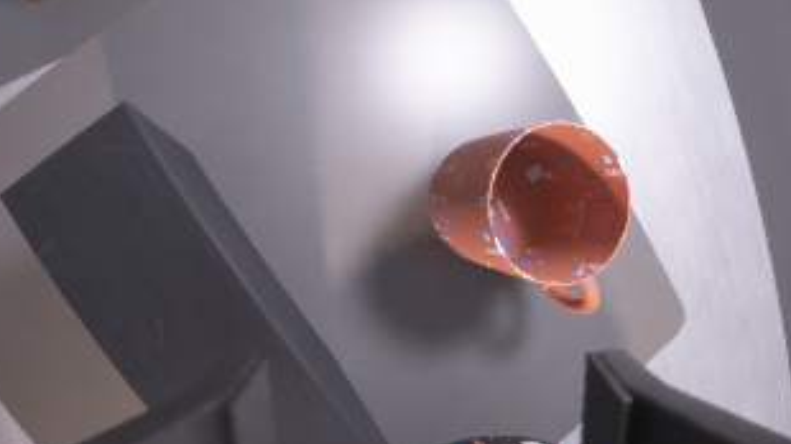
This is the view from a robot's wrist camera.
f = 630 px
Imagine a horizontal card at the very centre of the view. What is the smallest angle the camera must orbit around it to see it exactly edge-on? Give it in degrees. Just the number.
75
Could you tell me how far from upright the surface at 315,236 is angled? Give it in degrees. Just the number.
90
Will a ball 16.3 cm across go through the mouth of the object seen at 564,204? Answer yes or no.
no
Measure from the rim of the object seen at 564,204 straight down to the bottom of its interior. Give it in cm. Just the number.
9.3
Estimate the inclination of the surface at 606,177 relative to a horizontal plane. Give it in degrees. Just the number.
90
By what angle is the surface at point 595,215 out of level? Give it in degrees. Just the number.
90
